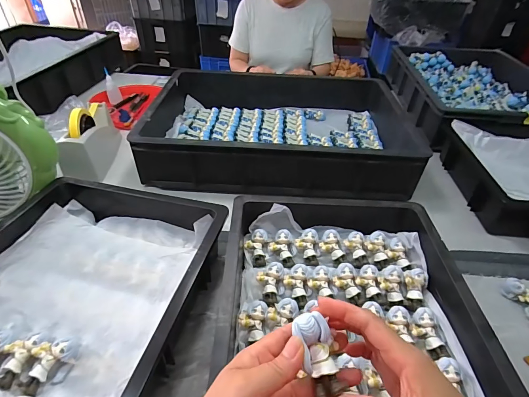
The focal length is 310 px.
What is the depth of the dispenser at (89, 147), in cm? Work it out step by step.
Edges: (93, 102), (93, 181)
True size ≈ 18.3 cm
Size in the image = 181 - 102 = 79 px
Depth = focal length * true size / size in the image = 310 * 18.3 / 79 = 71.8 cm
